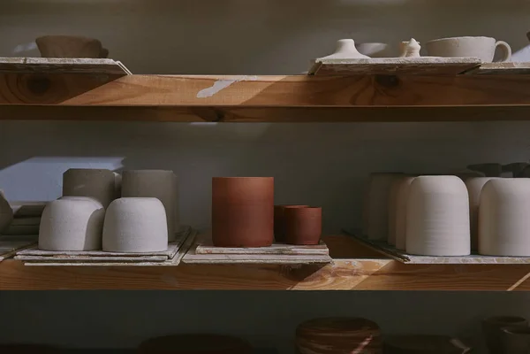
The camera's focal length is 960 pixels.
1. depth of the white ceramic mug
approx. 1.53 m
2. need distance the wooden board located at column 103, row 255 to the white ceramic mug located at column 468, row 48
approx. 0.66 m
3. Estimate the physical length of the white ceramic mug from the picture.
approx. 0.13 m
